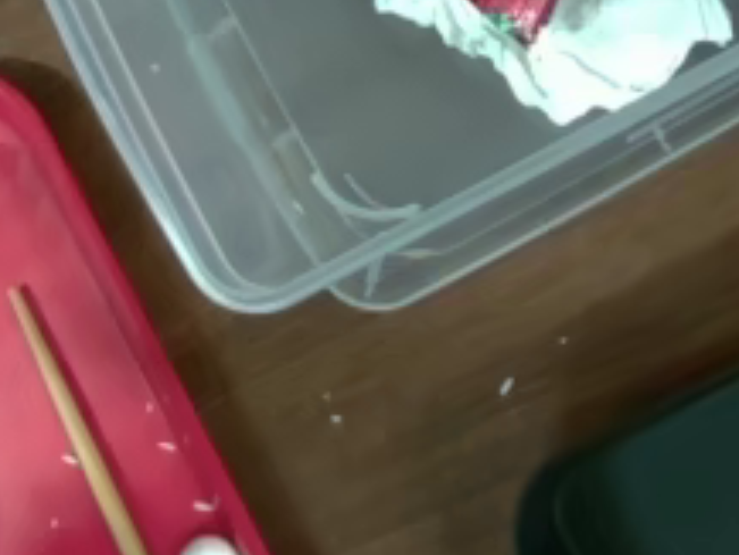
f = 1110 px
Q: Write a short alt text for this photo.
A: A clear plastic container holding crumpled white material sits beside a red tray on a brown wooden surface dotted with small white bits.
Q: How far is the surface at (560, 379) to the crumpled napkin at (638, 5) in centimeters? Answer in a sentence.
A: The distance of the surface at (560, 379) from the crumpled napkin at (638, 5) is about 12.0 cm.
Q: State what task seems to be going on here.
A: Someone or a robot seems to be clearing up after a meal, putting waste into a clear plastic container.
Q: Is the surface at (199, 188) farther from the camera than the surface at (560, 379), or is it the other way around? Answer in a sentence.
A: In terms of distance to the camera, between the surface at (199, 188) and the surface at (560, 379) the larger belongs to the surface at (560, 379).
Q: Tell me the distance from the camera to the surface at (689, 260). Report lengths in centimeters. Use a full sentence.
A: The camera's distance to the surface at (689, 260) comes out to 35.0 cm.
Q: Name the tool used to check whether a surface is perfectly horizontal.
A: A spirit level
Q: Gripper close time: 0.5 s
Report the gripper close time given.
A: 0.5 s
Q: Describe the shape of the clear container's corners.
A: Rounded
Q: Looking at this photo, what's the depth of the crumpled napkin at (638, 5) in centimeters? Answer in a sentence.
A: The camera sees the crumpled napkin at (638, 5) at a depth of 31.3 cm.
